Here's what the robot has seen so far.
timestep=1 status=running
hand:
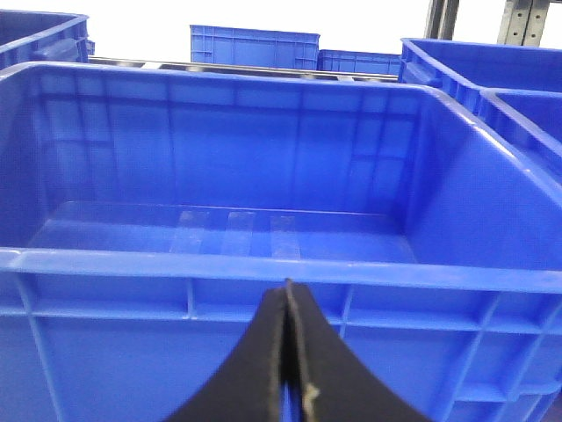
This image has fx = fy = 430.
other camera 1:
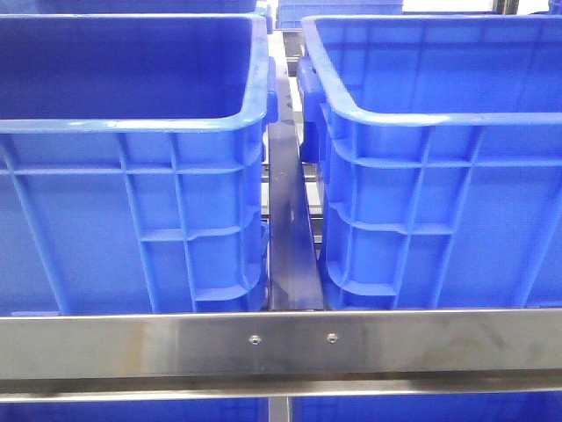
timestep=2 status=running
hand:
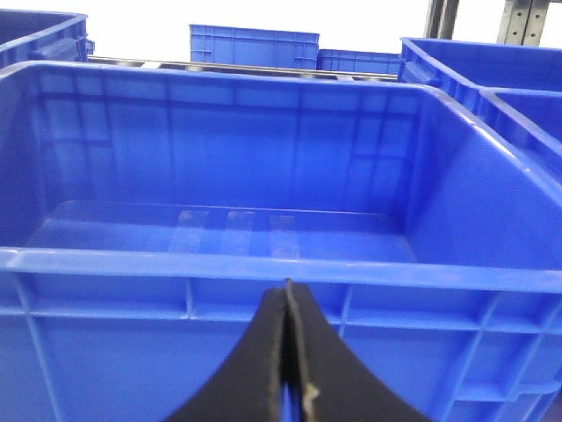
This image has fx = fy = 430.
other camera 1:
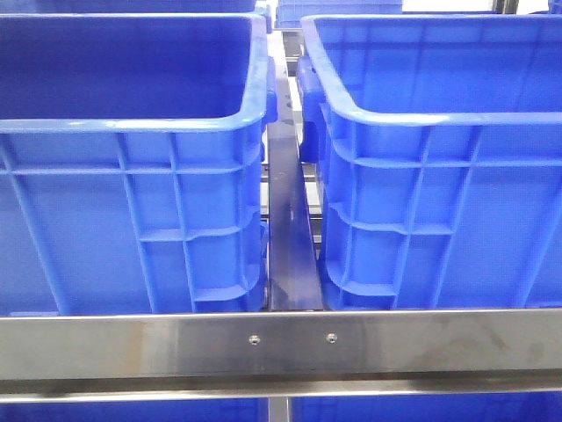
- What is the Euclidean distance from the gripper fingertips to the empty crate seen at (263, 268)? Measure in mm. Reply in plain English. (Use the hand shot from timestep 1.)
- 64 millimetres.
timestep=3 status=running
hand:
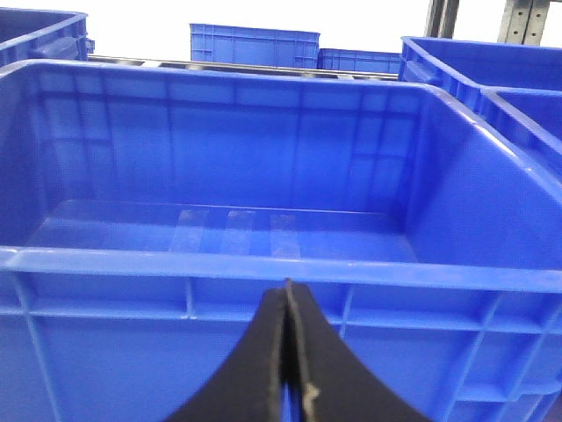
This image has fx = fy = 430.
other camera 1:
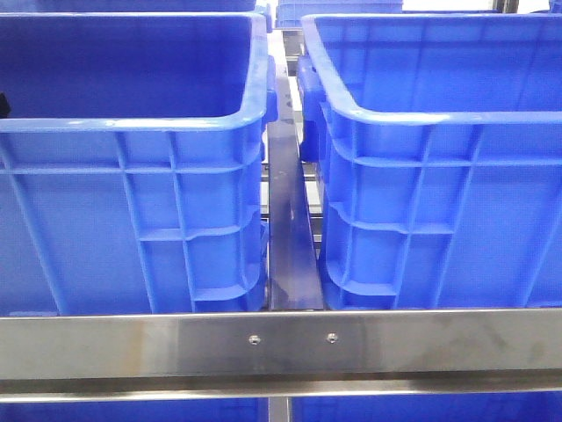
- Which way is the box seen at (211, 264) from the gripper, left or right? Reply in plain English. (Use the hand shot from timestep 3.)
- I'd say left.
